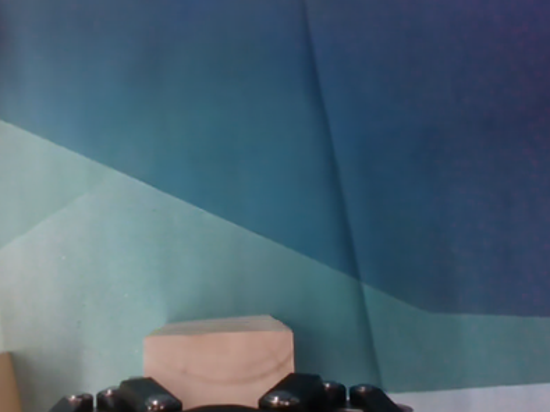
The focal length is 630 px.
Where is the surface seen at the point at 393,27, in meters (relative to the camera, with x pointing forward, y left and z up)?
(0.388, -0.071, 0.108)

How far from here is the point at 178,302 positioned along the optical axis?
1.178 ft

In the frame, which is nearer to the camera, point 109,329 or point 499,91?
point 109,329

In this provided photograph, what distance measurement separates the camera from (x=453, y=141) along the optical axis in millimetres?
382

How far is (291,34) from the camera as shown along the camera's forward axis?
38.3 cm

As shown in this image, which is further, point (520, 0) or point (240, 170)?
point (520, 0)

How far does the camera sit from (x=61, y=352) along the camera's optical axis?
13.82 inches

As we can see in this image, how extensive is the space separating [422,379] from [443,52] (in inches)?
7.60

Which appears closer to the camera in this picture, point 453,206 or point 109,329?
point 109,329

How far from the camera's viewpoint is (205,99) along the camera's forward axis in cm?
37.4

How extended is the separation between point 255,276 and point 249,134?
0.276ft

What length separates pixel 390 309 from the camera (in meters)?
0.367

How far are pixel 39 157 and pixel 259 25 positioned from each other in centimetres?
15.4

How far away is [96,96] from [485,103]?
0.232 m

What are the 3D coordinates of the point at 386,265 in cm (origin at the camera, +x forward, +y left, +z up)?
(37.0, -6.4, -3.4)

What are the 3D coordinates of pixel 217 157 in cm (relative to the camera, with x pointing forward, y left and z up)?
(37.1, 3.4, 2.8)

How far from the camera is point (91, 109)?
36.9 cm

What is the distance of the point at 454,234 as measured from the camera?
0.376 metres

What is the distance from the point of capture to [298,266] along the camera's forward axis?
367 mm

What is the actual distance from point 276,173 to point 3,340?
18.4cm

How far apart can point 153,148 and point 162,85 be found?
3.8 cm
